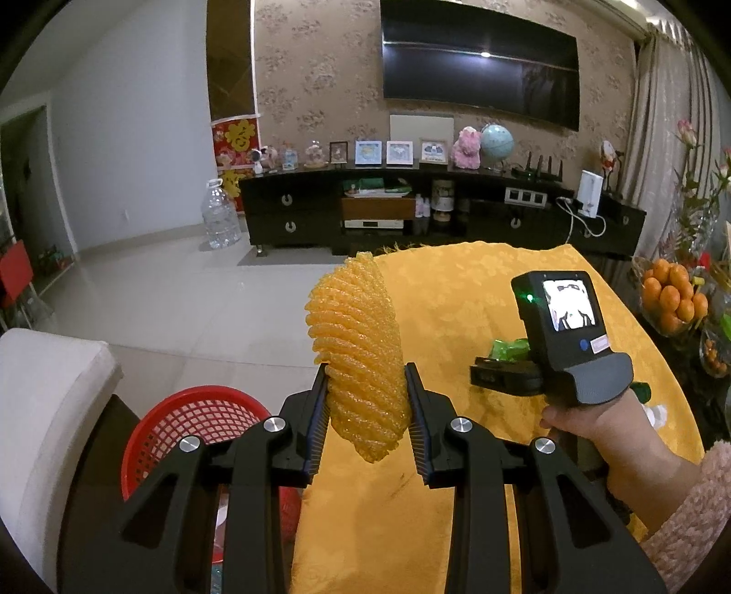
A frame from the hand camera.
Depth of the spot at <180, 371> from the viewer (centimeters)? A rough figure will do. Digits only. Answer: 81
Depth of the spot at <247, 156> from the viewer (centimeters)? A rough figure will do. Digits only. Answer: 148
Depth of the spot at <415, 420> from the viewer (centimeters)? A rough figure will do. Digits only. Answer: 9
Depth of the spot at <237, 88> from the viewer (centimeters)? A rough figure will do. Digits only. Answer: 121
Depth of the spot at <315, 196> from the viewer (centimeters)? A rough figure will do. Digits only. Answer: 124
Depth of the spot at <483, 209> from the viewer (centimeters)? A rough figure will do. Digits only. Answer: 117
